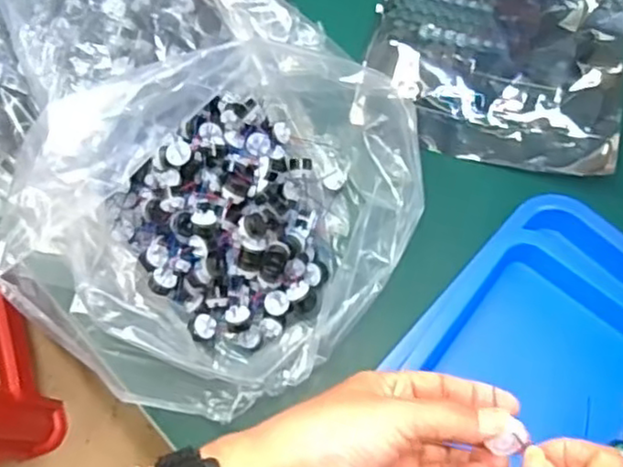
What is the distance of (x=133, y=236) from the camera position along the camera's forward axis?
2.058 ft

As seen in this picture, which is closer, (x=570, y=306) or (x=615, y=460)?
(x=615, y=460)

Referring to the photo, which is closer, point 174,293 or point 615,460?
point 615,460

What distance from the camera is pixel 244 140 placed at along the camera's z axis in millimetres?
599

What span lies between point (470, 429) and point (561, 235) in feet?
1.107

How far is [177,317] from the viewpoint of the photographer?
22.98 inches

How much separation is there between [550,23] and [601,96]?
3.69 inches

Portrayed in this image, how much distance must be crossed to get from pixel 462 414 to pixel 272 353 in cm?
28.7

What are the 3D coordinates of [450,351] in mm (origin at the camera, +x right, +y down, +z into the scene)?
(124, 103, 610)

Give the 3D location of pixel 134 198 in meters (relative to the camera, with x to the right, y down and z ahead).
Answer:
(-0.169, -0.035, 0.629)

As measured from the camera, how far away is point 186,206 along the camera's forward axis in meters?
0.577

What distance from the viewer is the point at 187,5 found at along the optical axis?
613 mm

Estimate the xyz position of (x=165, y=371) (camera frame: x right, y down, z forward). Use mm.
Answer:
(-130, 119, 597)

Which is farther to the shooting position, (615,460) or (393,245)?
(393,245)

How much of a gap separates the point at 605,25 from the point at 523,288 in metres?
0.289

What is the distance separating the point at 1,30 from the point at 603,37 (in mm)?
604

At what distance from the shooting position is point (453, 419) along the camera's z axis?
336 millimetres

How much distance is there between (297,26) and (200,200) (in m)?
0.196

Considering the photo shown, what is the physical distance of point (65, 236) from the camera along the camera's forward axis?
53.8cm

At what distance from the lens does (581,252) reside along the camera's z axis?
24.51 inches

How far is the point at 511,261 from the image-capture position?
0.622m
